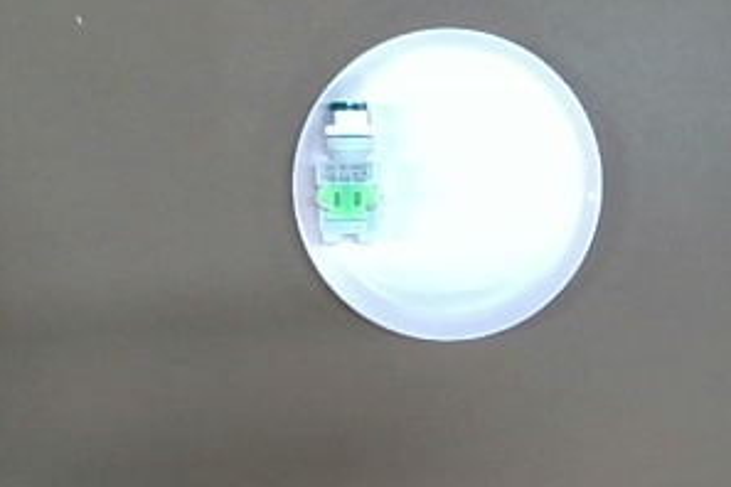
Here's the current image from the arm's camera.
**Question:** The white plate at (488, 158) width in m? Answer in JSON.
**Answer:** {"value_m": 0.183}

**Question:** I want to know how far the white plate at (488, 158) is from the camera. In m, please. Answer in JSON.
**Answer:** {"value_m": 0.577}

